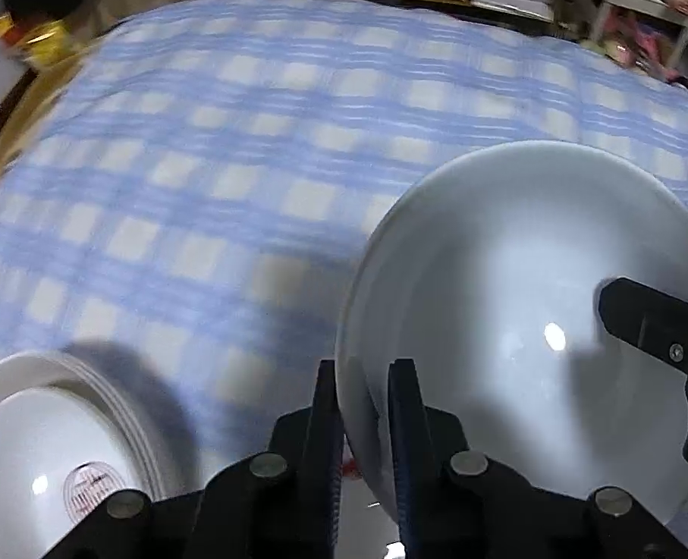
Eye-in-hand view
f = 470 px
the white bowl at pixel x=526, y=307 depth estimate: 0.142 metres
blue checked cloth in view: yes
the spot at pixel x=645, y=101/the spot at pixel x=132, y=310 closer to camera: the spot at pixel x=132, y=310
